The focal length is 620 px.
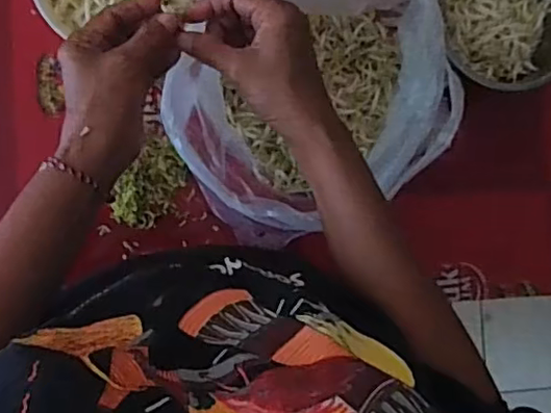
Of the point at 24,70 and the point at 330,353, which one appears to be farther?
the point at 24,70

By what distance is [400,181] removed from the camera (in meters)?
0.517

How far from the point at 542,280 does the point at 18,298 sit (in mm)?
461

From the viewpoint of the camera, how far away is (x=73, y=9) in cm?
46.1

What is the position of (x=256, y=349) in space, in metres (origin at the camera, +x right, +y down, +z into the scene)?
(-0.009, 0.067, 0.297)

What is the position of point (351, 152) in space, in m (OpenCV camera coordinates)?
(0.047, -0.034, 0.392)

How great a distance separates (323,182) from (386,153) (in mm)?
124

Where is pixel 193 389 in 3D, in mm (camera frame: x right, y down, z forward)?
(-36, 79, 269)

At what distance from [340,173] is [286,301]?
0.095 metres

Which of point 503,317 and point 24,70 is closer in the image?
point 24,70

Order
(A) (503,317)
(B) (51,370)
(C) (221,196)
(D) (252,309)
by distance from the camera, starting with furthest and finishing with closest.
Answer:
(A) (503,317), (C) (221,196), (D) (252,309), (B) (51,370)

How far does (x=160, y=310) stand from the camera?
32.1 cm

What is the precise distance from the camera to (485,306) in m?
1.439

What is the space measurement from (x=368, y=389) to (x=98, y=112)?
216mm

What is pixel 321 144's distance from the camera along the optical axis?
15.14 inches

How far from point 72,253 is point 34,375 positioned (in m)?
0.118

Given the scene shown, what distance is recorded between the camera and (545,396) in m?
1.511

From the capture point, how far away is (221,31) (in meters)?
0.416

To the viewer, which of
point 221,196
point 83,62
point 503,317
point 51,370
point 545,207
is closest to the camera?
point 51,370

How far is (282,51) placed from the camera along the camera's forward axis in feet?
1.246

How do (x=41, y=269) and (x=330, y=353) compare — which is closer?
(x=330, y=353)

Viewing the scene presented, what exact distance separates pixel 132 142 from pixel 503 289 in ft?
1.240

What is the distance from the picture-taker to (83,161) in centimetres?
35.9
